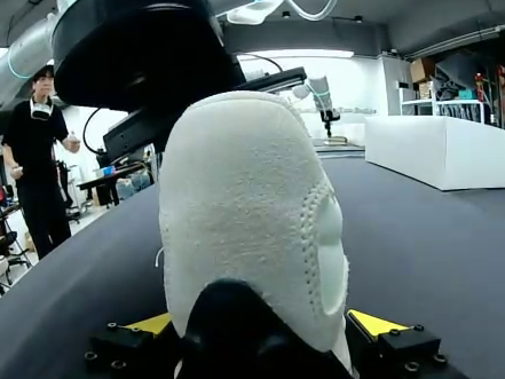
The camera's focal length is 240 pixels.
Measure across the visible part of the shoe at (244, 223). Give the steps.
Real size ≈ 6.3 cm
Opposite edges: (161, 230), (341, 216)
Size in the image = √((341 − 161)² + (230 − 216)²) = 181 px
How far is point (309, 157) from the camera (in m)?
0.076
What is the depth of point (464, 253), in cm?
17.5
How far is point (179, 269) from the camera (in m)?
0.076
